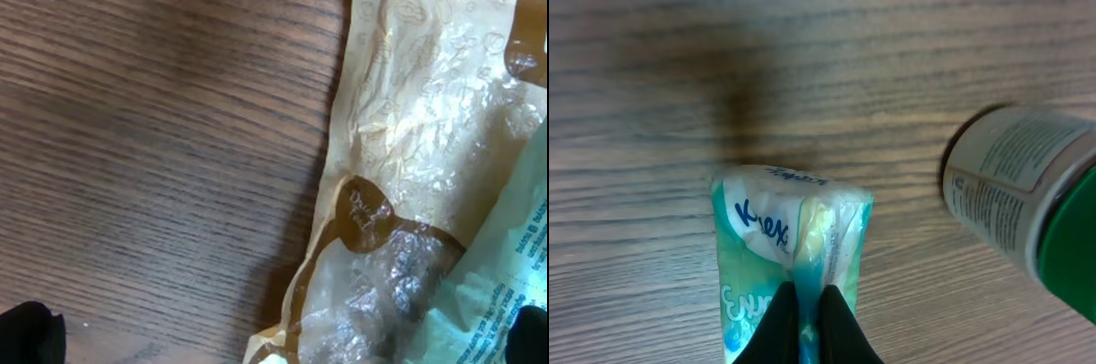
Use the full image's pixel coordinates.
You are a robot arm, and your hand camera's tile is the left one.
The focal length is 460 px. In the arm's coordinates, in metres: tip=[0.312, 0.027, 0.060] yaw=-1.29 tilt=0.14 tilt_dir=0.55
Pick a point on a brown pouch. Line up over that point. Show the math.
Brown pouch: pixel (425, 126)
Spot straight below the gripper: (278, 201)
Gap right in the image ≈ 0.040 m
Gap up in the image ≈ 0.034 m
Image right, in the arm's axes = (cos(yaw), sin(yaw)) = (cos(-1.29), sin(-1.29)) = (0.277, -0.961)
Image up, in the arm's axes = (-sin(yaw), cos(yaw)) = (0.961, 0.277)
Move = gap right · image right + gap up · image up = 0.040 · (0.277, -0.961) + 0.034 · (0.961, 0.277) = (0.044, -0.029) m
Goal = tip + move = (0.312, 0.027) + (0.044, -0.029) = (0.356, -0.002) m
Distance to move = √(0.044² + (-0.029)²) = 0.053 m
Already lined up (within 0.02 m)? 0.053 ≥ 0.02, so no
